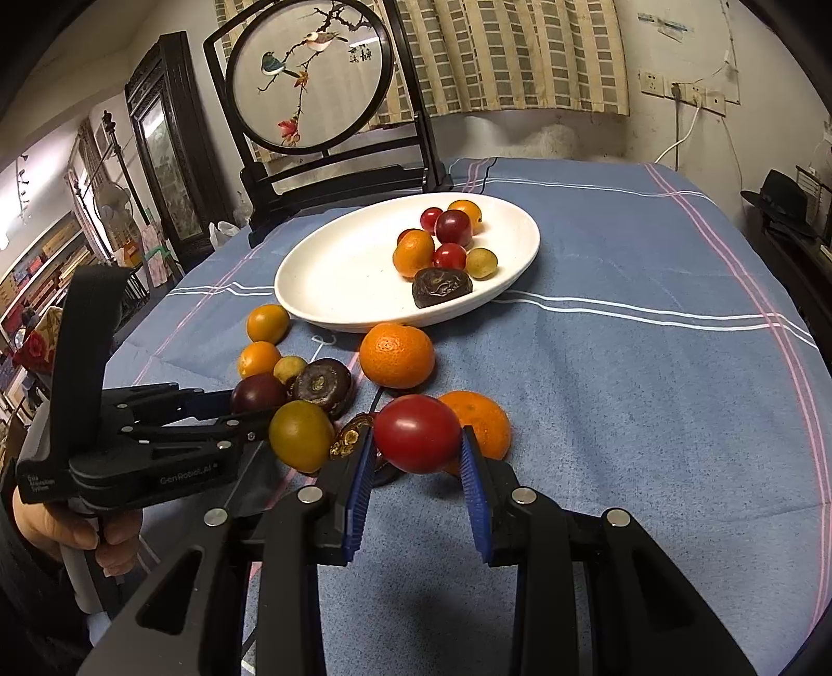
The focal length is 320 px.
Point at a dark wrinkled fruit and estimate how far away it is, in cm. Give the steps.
Pixel: (434, 285)
Opposite edges: (411, 292), (468, 276)
Size in pixels = √((468 − 411)² + (292 − 276)²) = 59 px
Real size ≈ 4.3 cm
Distance = focal length × real size / size in pixels = 320 × 4.3 / 59 = 23.3 cm
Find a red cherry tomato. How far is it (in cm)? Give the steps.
Pixel: (449, 254)
Opposite edges: (434, 254), (466, 257)
Size in pixels = √((466 − 434)² + (257 − 254)²) = 32 px
Real size ≈ 2.7 cm
Distance = focal length × real size / size in pixels = 320 × 2.7 / 32 = 27.0 cm
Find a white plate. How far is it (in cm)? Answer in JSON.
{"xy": [339, 280], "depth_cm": 30.9}
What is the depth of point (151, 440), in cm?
11.0
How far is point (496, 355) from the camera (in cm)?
20.4
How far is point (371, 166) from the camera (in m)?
1.090
